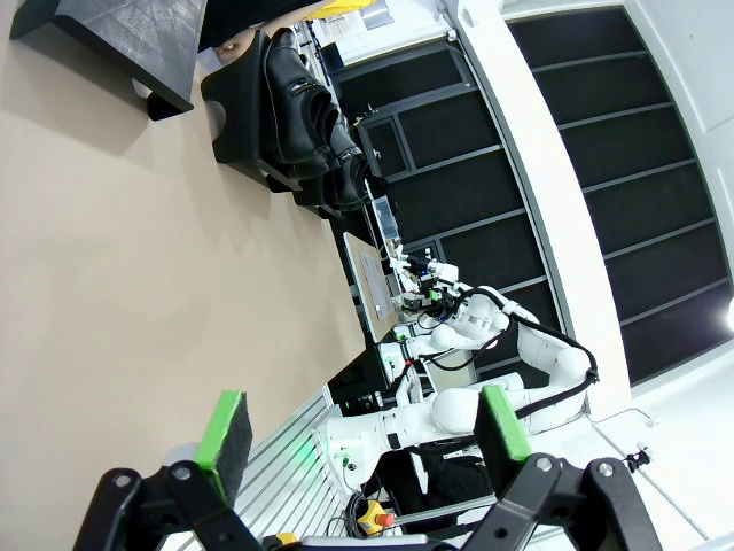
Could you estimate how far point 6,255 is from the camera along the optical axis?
0.203 metres

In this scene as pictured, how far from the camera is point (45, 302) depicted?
0.762ft

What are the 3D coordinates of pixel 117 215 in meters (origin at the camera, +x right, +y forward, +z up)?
(-0.233, 0.339, 0.062)

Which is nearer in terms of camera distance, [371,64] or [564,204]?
[564,204]

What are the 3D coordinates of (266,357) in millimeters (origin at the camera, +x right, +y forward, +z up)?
(-141, 570, -107)

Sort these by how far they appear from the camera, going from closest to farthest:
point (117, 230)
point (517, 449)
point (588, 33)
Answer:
point (517, 449) < point (117, 230) < point (588, 33)

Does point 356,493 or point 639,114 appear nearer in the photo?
point 356,493

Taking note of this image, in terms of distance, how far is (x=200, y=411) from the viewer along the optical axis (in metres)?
0.381

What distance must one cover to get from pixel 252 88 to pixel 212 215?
214 mm

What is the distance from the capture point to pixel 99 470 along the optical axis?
23.2cm

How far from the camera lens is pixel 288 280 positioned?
2.497 feet

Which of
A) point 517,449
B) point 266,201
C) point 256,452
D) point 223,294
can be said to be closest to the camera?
point 517,449

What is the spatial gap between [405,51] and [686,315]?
193.19 inches

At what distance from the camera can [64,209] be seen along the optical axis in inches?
10.61

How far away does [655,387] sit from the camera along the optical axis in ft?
12.584

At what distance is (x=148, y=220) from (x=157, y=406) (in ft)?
0.621

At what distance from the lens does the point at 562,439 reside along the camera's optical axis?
3.786m

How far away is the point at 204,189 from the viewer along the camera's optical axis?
531 millimetres

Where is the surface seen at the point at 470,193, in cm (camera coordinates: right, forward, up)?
(121.6, 467.1, 102.8)

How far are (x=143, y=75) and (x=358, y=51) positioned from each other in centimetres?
561.0

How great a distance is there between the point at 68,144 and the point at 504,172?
4.867 meters

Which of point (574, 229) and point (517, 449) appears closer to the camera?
point (517, 449)

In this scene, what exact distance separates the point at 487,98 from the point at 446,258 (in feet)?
6.900
